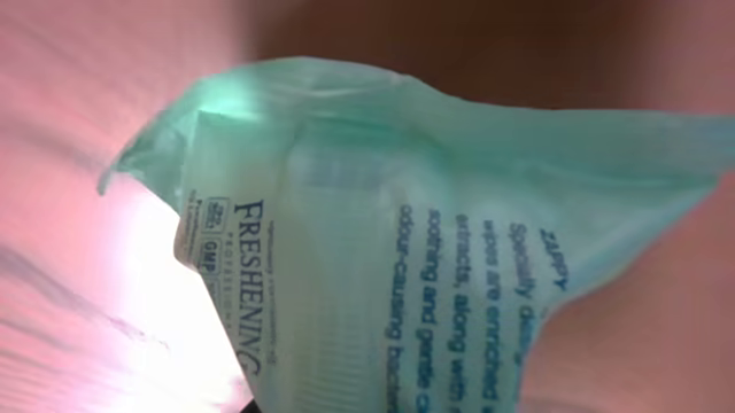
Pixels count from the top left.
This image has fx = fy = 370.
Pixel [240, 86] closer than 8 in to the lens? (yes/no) Yes
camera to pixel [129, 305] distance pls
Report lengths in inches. 5.5
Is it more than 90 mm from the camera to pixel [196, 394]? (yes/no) Yes
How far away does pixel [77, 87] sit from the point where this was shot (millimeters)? 110
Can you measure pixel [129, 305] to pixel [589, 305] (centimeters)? 20.3
